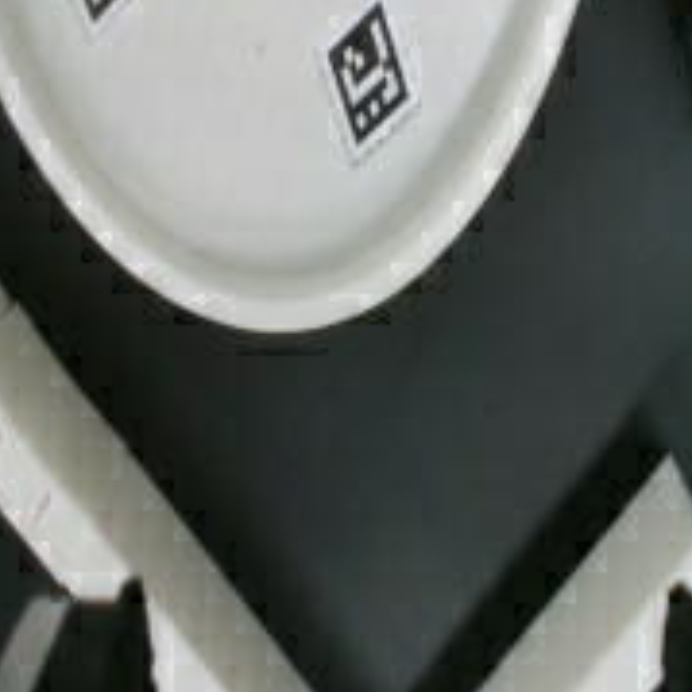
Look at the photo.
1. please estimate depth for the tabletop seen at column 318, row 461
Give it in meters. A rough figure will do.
0.24 m
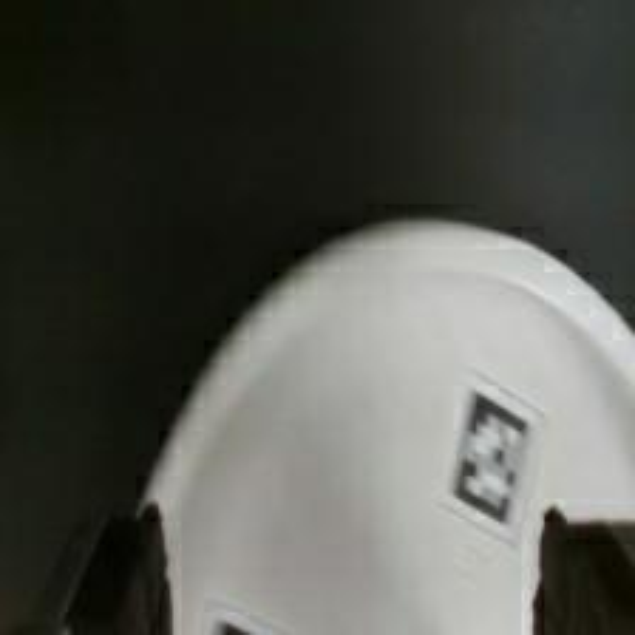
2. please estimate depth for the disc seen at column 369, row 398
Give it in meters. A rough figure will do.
0.14 m
